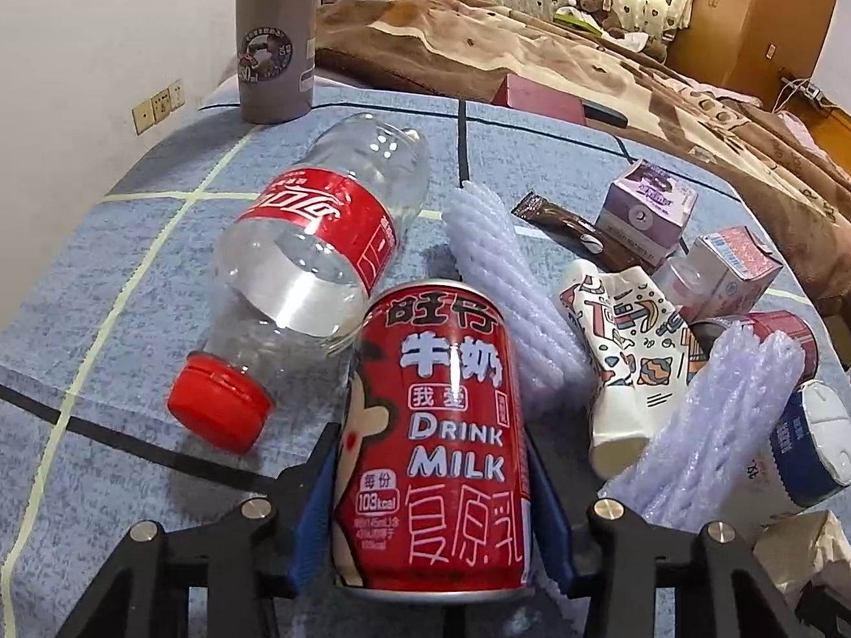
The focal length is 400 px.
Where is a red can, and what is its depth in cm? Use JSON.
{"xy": [430, 522], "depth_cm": 7.4}
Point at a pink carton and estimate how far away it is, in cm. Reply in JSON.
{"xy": [647, 210], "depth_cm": 19.9}
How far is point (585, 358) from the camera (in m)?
0.123
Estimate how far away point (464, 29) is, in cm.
69.1
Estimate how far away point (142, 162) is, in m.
0.228
